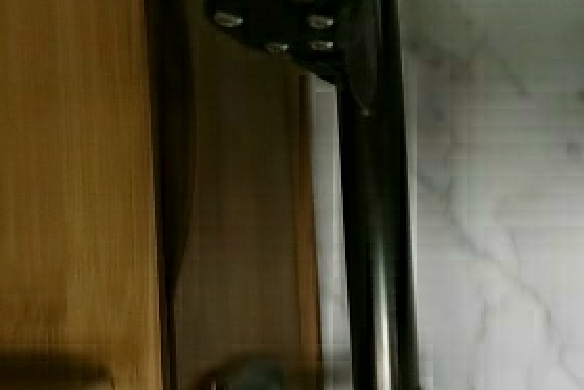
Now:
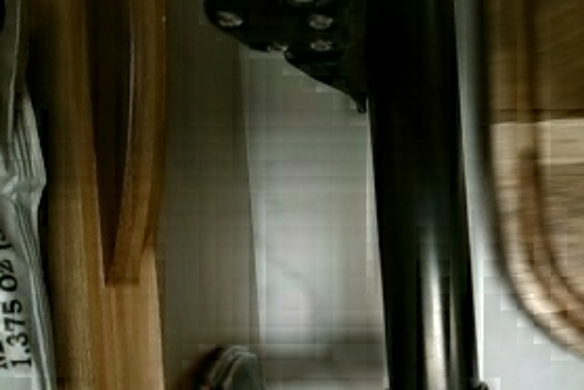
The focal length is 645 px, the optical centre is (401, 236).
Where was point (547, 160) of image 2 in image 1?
out of view
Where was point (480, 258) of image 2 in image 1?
out of view
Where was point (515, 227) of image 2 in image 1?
out of view
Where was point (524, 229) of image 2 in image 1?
out of view
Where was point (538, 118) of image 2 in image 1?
out of view
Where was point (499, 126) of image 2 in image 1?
out of view
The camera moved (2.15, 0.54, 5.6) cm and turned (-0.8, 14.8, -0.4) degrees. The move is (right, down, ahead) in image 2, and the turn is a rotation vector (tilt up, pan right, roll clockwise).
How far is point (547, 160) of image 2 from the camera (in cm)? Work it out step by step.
In image 1: out of view, so can't triangulate
Depth by eye ~ 21.1 cm
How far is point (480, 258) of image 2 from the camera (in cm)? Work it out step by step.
In image 1: out of view, so can't triangulate
Depth by eye ~ 22.5 cm
